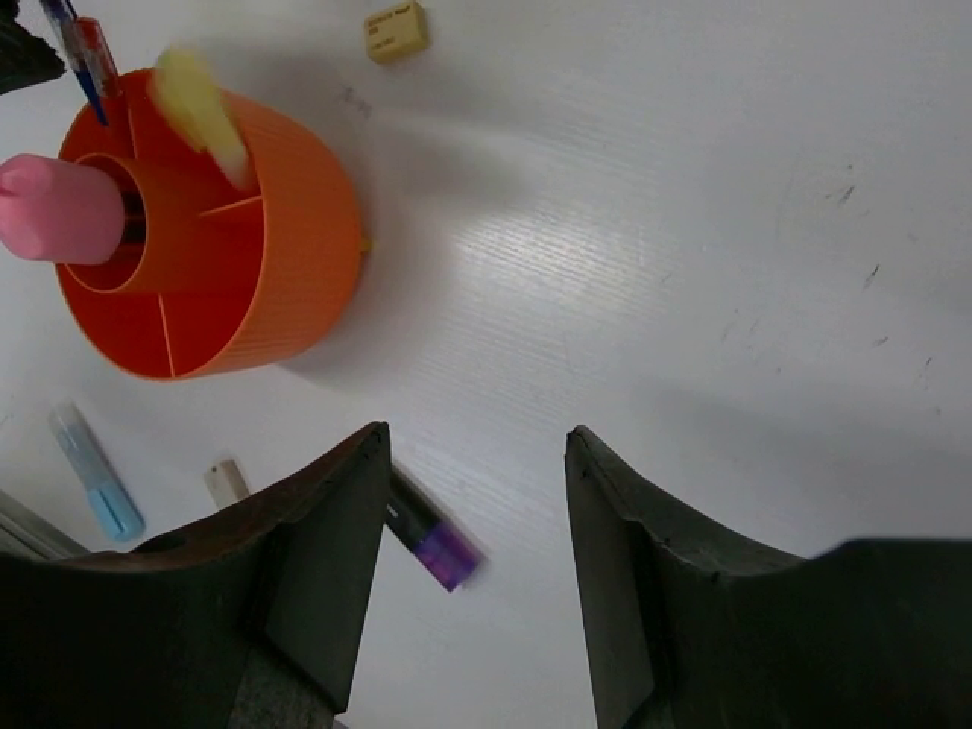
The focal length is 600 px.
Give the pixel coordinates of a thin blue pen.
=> column 69, row 34
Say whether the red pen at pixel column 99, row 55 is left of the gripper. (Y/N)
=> Y
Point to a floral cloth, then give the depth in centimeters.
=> I can't find the floral cloth in this picture.
